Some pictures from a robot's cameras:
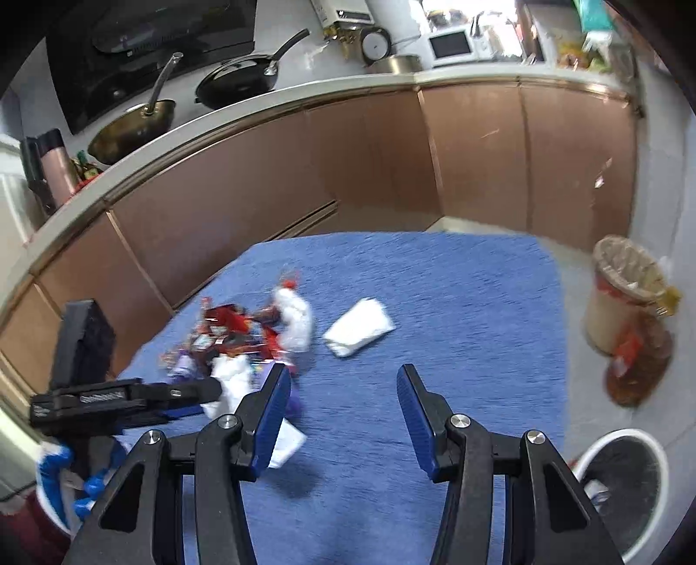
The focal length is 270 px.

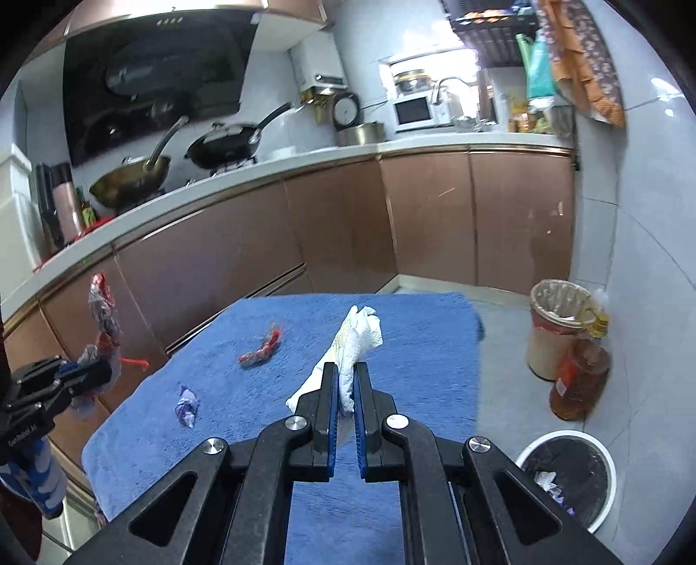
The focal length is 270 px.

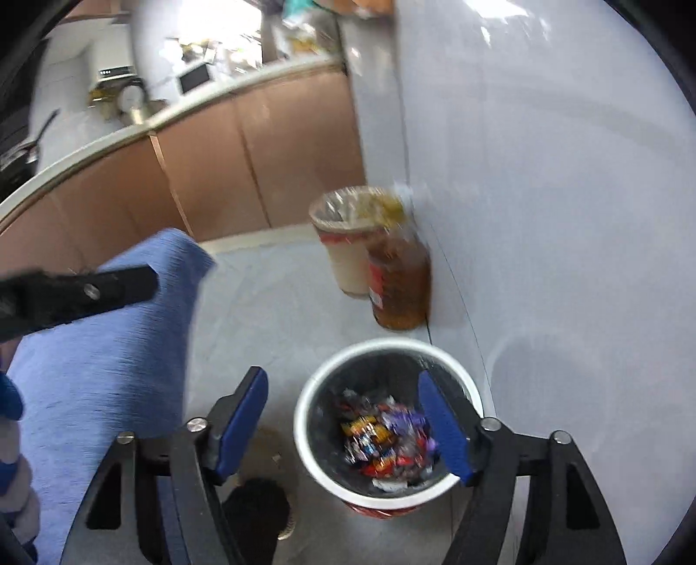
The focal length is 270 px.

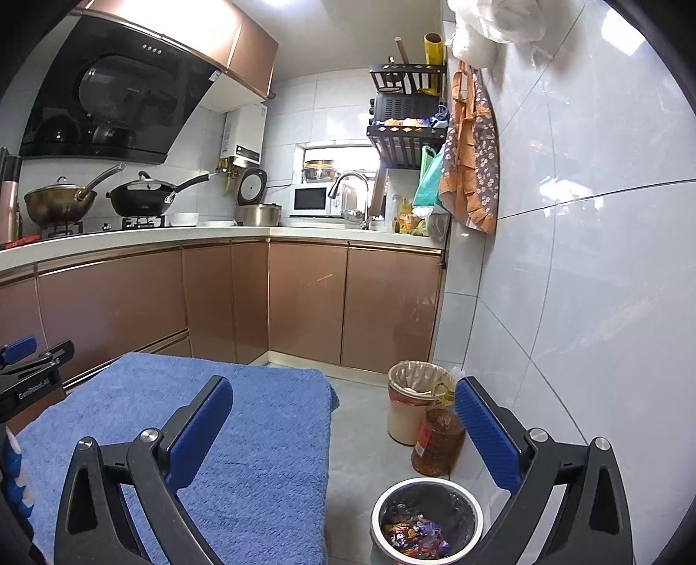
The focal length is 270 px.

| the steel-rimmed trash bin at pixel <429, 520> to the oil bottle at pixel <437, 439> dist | 29.8 cm |
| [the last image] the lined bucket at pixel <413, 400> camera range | 88.1 cm |
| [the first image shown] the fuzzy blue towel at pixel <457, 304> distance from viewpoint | 27.0 cm |
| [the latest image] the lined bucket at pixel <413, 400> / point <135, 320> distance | 98.4 cm |
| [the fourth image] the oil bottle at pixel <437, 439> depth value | 75.8 cm |
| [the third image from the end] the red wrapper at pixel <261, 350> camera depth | 44.2 cm |
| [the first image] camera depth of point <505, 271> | 28.1 cm |
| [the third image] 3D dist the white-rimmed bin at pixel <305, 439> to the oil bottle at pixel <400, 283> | 44.1 cm |
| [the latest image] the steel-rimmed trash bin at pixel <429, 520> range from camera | 49.7 cm |
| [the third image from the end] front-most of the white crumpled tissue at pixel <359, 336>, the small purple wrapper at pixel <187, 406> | The white crumpled tissue |
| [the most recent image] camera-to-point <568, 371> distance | 28.0 cm |
